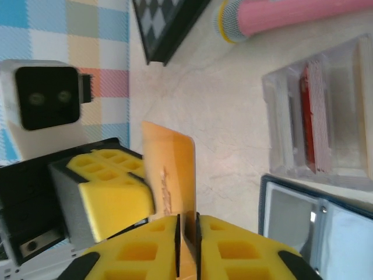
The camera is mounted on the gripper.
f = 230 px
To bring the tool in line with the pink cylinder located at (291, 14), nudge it right.
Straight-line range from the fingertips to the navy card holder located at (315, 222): 20.3 cm.
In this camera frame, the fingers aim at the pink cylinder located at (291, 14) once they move up.
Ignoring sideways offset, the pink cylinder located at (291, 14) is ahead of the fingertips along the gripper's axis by 18.6 cm.
